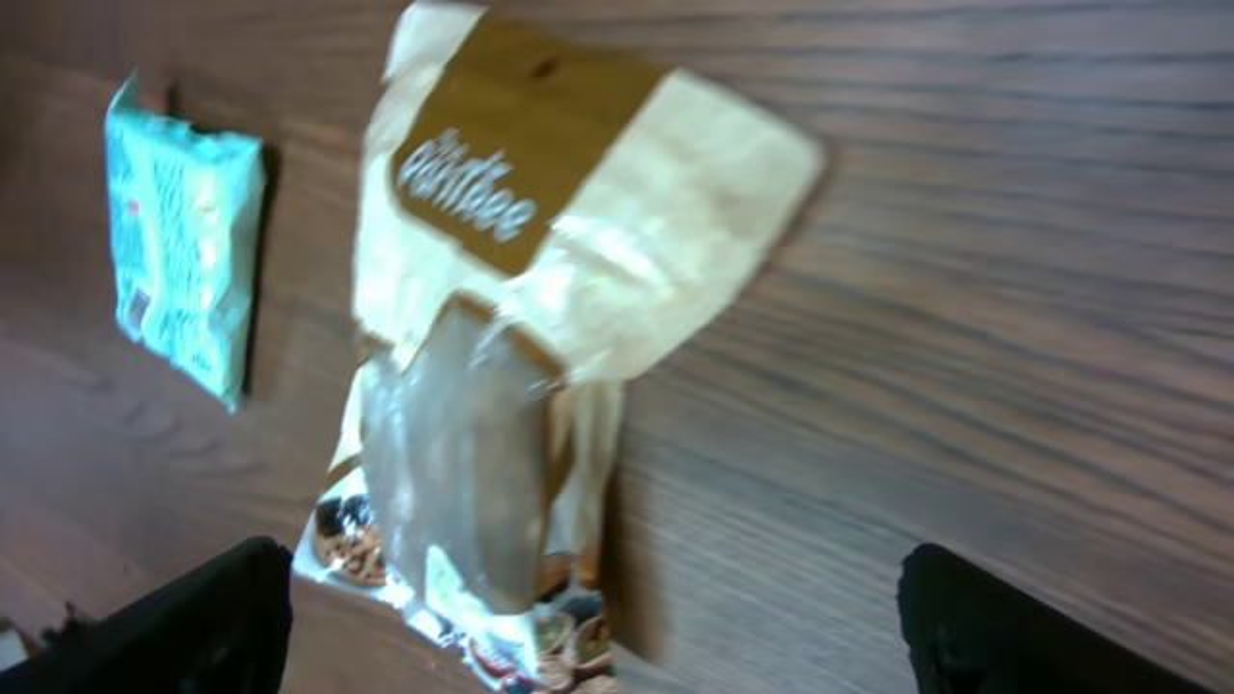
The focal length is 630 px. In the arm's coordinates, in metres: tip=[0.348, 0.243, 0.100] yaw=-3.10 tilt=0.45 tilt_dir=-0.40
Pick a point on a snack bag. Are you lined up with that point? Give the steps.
Snack bag: at (585, 189)
Where the gripper would land: (754, 382)
Gap right in the picture ≈ -0.034 m
Gap up in the picture ≈ 0.056 m
Picture right, in the arm's axes = (cos(yaw), sin(yaw)) = (cos(-3.10), sin(-3.10)) = (-0.999, -0.042)
Picture up, in the arm's axes = (-sin(yaw), cos(yaw)) = (0.042, -0.999)
Move = gap right × picture right + gap up × picture up = -0.034 × (-0.999, -0.042) + 0.056 × (0.042, -0.999) = (0.036, -0.055) m
Target = tip + move = (0.348, 0.243) + (0.036, -0.055) = (0.384, 0.188) m
Distance to move = √(0.036² + (-0.055)²) = 0.066 m
Lined up (within 0.02 m)? 0.066 ≥ 0.02, so no
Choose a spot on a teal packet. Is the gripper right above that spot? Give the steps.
Teal packet: at (186, 176)
Where the gripper would land: (754, 382)
Gap right in the picture ≈ -0.216 m
Gap up in the picture ≈ 0.062 m
Picture right, in the arm's axes = (cos(yaw), sin(yaw)) = (cos(-3.10), sin(-3.10)) = (-0.999, -0.042)
Picture up, in the arm's axes = (-sin(yaw), cos(yaw)) = (0.042, -0.999)
Move = gap right × picture right + gap up × picture up = -0.216 × (-0.999, -0.042) + 0.062 × (0.042, -0.999) = (0.218, -0.053) m
Target = tip + move = (0.348, 0.243) + (0.218, -0.053) = (0.566, 0.190) m
Distance to move = √(0.218² + (-0.053)²) = 0.224 m
Lined up (within 0.02 m)? 0.224 ≥ 0.02, so no
